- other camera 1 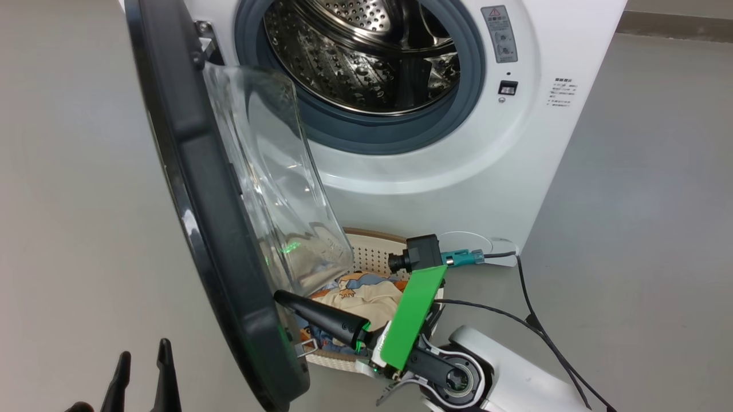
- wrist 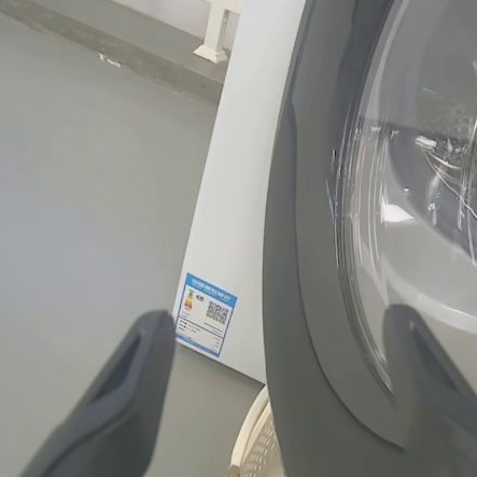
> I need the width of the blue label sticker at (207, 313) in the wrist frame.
64 mm.
